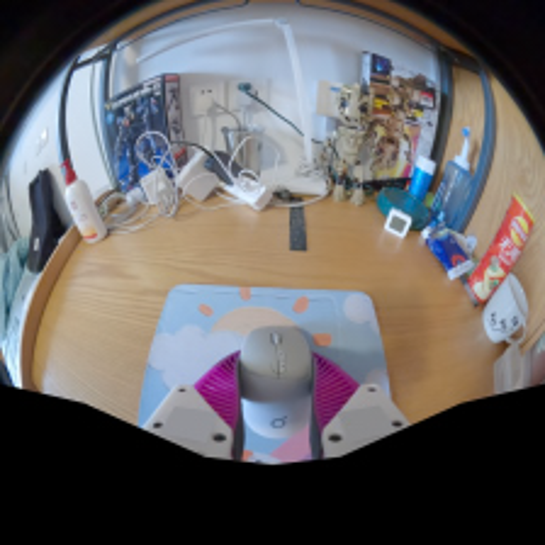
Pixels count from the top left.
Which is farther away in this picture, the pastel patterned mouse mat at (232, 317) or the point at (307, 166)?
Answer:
point at (307, 166)
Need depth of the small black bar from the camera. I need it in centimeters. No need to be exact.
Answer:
34
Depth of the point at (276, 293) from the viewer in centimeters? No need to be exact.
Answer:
26
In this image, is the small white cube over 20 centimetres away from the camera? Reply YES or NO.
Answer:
YES
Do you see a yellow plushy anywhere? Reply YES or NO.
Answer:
NO
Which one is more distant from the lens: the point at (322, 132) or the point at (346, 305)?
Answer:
point at (322, 132)
